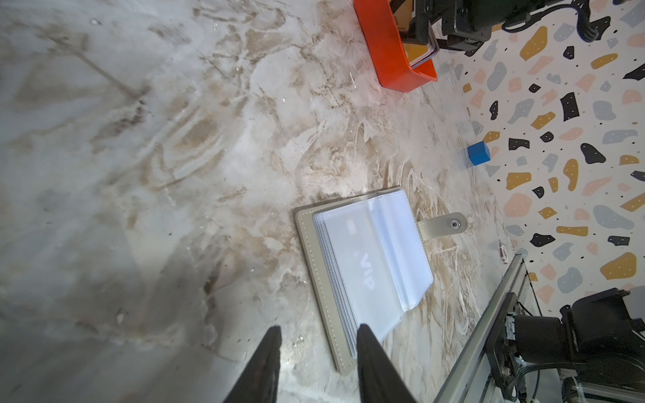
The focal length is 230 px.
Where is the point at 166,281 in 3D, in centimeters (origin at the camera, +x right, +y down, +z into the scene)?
(-6.8, 2.9, 10.2)

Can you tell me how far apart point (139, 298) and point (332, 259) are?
103 mm

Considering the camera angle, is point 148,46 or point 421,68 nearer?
point 148,46

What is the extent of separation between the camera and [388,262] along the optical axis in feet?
0.632

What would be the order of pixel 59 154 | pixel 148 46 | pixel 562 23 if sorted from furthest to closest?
pixel 562 23 → pixel 148 46 → pixel 59 154

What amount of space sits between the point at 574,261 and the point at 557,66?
419mm

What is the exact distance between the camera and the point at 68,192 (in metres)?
0.089

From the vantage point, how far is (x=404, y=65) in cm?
26.1

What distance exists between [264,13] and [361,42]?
14.7 cm

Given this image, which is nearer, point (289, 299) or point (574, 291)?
point (289, 299)

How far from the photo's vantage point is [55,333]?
0.259 feet

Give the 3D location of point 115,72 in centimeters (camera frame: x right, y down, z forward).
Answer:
(-9.6, -6.2, 10.8)

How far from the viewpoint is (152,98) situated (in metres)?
0.116

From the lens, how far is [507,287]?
1.410ft

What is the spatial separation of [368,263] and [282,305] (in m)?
0.074

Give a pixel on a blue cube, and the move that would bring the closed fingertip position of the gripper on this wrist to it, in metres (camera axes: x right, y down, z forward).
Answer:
[479,153], offset (0.335, -0.164, 0.376)

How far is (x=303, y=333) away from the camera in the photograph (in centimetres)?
13.9

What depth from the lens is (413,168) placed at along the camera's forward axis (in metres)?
0.294
